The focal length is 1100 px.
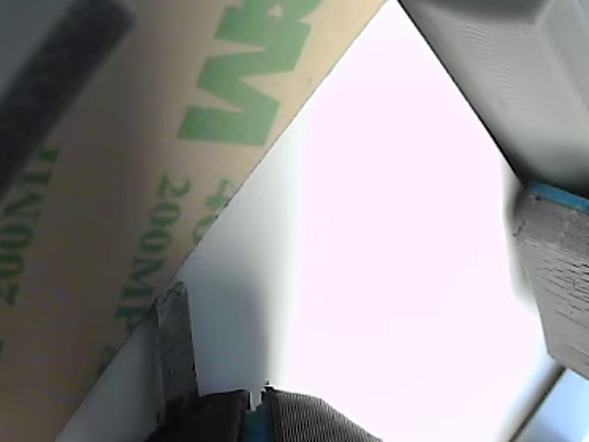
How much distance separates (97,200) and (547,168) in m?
0.069

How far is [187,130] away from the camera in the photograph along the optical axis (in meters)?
0.102

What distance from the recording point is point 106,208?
100mm

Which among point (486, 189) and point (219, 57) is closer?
point (219, 57)

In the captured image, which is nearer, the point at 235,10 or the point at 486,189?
the point at 235,10

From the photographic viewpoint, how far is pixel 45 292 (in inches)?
3.90

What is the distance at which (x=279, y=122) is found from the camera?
111mm

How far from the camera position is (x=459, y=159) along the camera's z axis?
0.138m

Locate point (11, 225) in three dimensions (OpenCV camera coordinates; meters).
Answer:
(-0.025, 0.000, 0.093)

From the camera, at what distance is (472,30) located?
115 mm

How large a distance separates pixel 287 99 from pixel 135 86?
0.020 meters

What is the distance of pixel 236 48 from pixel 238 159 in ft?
0.041

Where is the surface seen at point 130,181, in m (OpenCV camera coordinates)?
(-0.015, -0.004, 0.100)

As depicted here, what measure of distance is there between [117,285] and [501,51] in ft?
0.158

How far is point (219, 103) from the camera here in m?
0.104

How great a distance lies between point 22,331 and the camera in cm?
9.9

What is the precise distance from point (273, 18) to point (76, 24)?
0.116 feet

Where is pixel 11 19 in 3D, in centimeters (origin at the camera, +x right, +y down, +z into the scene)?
(-2.0, -1.4, 7.2)

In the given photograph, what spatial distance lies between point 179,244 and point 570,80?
46 mm

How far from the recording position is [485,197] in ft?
0.479
